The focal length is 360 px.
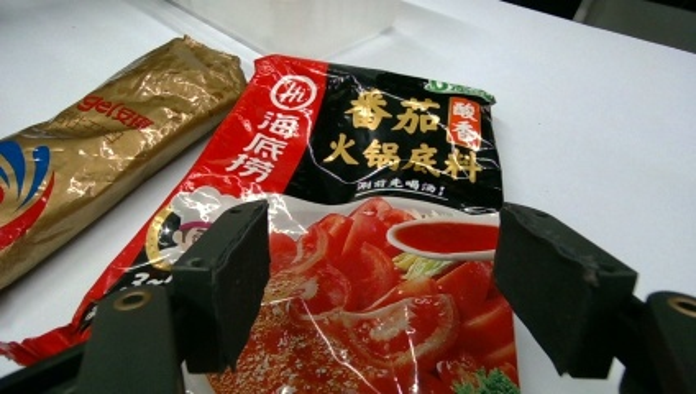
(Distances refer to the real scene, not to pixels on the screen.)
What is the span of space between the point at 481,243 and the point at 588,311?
0.238 feet

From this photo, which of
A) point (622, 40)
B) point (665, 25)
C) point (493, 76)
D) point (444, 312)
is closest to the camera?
point (444, 312)

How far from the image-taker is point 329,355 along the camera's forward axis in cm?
10.0

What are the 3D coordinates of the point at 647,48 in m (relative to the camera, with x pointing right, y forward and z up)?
(0.269, 0.316, 0.134)

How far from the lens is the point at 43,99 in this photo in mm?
238

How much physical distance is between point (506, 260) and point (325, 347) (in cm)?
5.5

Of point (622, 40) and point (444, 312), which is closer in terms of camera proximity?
point (444, 312)

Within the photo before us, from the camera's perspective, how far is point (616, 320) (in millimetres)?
65

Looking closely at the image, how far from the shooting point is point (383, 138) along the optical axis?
18.1 cm

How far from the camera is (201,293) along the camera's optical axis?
65 millimetres

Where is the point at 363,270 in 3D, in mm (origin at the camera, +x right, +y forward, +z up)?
(6, 128, -26)

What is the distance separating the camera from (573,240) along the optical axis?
0.075 m

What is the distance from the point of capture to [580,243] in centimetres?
7.4

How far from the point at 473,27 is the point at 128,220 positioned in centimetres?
32.4

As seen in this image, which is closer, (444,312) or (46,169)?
(444,312)

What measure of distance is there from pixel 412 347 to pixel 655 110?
26.9 centimetres

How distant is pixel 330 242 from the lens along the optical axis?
14.3cm

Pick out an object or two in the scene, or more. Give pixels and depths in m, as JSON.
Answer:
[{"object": "packet", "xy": [386, 164], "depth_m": 0.175}]
